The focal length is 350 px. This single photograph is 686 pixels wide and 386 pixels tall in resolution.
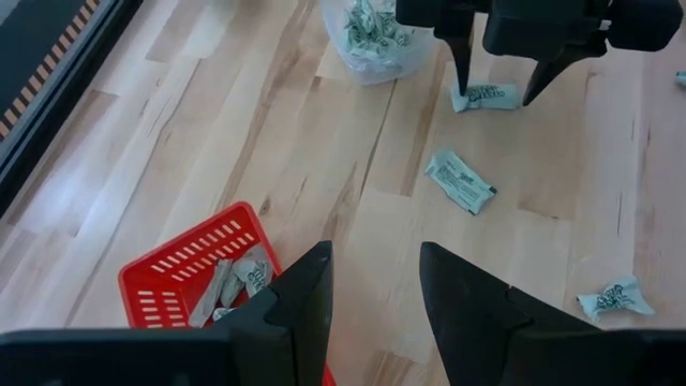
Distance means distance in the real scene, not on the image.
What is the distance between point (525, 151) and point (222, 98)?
312mm

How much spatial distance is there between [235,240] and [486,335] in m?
0.258

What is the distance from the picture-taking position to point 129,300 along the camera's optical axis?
0.821 feet

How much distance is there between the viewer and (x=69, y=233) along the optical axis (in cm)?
34.4

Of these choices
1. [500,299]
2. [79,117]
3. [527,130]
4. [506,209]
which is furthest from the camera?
[79,117]

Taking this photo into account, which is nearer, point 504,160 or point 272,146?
point 504,160

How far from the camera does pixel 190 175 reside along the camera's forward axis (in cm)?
34.9

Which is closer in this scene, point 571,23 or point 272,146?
point 571,23

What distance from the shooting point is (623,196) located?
0.931 feet

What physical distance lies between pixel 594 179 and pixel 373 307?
21.6 centimetres

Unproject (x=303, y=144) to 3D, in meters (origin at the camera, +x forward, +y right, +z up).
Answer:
(0.344, -0.041, 0.051)

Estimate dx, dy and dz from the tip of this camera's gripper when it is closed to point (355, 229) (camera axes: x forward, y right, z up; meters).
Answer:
(0.196, -0.002, -0.010)

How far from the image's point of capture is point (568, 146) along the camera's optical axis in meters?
0.306

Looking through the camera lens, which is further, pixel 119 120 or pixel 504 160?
pixel 119 120

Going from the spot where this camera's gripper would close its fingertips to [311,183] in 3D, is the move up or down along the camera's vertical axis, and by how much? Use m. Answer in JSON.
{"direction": "up", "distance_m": 0.031}

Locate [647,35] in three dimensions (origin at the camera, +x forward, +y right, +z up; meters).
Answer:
(0.227, 0.199, 0.106)

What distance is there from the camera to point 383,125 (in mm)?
339

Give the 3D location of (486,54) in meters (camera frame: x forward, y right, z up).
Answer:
(0.353, 0.143, 0.145)

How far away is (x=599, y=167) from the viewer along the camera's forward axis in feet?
0.969

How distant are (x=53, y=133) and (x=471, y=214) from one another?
45.7 cm

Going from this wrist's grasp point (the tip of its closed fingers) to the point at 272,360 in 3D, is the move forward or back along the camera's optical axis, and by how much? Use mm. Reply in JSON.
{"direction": "back", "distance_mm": 62}

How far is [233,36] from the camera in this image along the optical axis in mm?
409

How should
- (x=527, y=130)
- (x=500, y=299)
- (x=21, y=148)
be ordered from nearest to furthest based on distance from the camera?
(x=500, y=299) → (x=527, y=130) → (x=21, y=148)

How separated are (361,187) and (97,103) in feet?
1.084

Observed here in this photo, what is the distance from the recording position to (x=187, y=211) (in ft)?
1.097

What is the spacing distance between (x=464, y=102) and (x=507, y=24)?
0.129 meters

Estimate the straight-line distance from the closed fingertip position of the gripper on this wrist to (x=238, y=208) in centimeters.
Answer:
18.1
